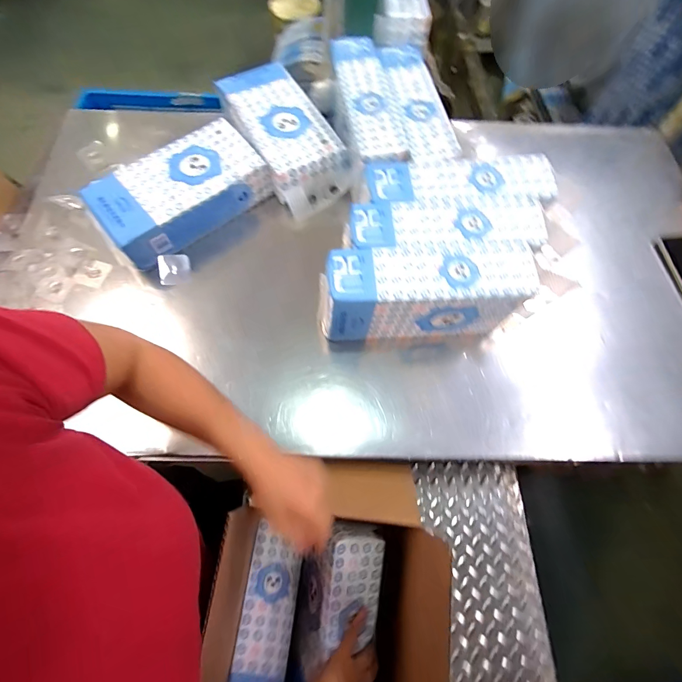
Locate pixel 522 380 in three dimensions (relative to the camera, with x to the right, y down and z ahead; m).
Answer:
(0.354, 0.078, 0.681)

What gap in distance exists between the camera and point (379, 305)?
513mm

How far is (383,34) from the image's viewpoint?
2.390 ft

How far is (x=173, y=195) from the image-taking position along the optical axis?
25.27 inches

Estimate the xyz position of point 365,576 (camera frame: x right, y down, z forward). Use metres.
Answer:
(0.039, 0.383, 0.567)

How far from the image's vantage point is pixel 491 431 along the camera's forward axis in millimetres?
584

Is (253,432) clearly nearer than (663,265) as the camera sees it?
Yes

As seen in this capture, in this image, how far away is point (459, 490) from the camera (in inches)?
33.38

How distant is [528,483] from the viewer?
1273 mm

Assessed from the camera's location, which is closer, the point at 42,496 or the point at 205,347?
the point at 42,496

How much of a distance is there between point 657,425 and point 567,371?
162 mm

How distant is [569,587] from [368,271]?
1.196 meters

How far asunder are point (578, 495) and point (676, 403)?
78.3cm

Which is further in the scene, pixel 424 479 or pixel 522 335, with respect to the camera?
pixel 424 479

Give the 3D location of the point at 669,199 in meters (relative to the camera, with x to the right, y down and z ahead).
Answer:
(0.767, -0.329, 0.814)

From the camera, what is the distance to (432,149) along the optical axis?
0.616 meters

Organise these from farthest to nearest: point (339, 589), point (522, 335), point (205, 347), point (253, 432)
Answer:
point (522, 335)
point (205, 347)
point (339, 589)
point (253, 432)

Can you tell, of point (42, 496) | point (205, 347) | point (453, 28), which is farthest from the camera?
point (453, 28)

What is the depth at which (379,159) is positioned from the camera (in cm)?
60.6

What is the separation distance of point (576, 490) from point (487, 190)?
3.908ft

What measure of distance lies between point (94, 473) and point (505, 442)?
563mm

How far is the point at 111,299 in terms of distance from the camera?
2.171 ft

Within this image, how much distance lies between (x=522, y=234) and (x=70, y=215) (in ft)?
2.852
